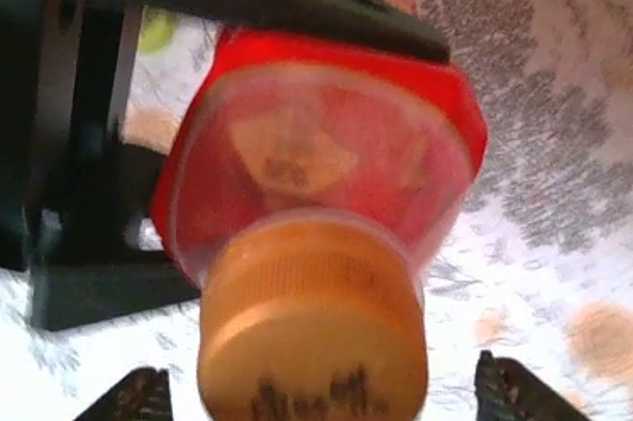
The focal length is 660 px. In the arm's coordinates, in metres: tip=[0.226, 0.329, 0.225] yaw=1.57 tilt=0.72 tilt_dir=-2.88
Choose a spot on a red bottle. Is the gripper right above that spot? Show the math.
Red bottle: at (327, 142)
Where the gripper would land: (324, 393)
Offset right in the picture: about 0.000 m
Offset up in the picture: about 0.040 m
Picture right, in the arm's axes = (cos(yaw), sin(yaw)) = (cos(1.57), sin(1.57)) = (0.001, 1.000)
Picture up, in the arm's axes = (-sin(yaw), cos(yaw)) = (-1.000, 0.001)
Move = offset right * picture right + offset up * picture up = 0.000 * (0.001, 1.000) + 0.040 * (-1.000, 0.001) = (-0.040, 0.000) m
Target = tip + move = (0.226, 0.329) + (-0.040, 0.000) = (0.186, 0.329) m
Distance to move = sqrt((-0.040)^2 + 0.000^2) = 0.040 m
Lined up (within 0.02 m)? 0.040 >= 0.02, so no
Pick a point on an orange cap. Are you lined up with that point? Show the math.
Orange cap: at (308, 344)
Where the gripper would land: (324, 393)
Offset right in the picture: about 0.002 m
Offset up in the picture: about 0.008 m
Picture right, in the arm's axes = (cos(yaw), sin(yaw)) = (cos(1.57), sin(1.57)) = (0.001, 1.000)
Picture up, in the arm's axes = (-sin(yaw), cos(yaw)) = (-1.000, 0.001)
Move = offset right * picture right + offset up * picture up = 0.002 * (0.001, 1.000) + 0.008 * (-1.000, 0.001) = (-0.008, 0.002) m
Target = tip + move = (0.226, 0.329) + (-0.008, 0.002) = (0.218, 0.331) m
Distance to move = sqrt((-0.008)^2 + 0.002^2) = 0.008 m
Lined up (within 0.02 m)? 0.008 < 0.02, so yes
